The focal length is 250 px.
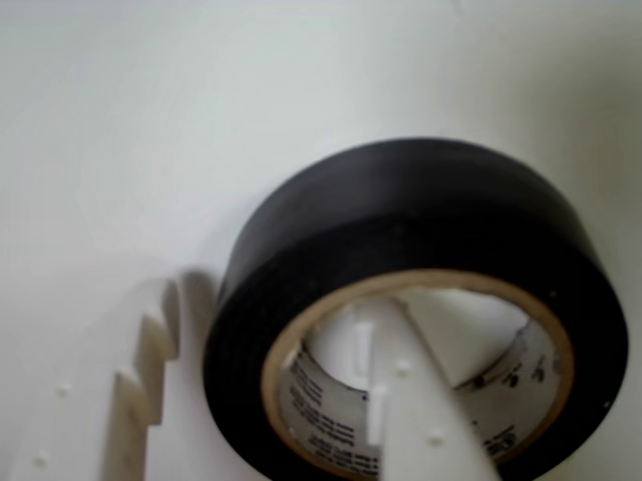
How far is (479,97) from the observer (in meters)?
0.094

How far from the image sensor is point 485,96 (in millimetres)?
94

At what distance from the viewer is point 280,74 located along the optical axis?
0.317 ft

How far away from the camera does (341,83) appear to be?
9.6cm

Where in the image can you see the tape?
[402, 261]

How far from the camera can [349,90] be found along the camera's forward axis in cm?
9.6

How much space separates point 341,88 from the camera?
0.097 m

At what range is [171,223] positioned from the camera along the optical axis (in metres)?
0.110
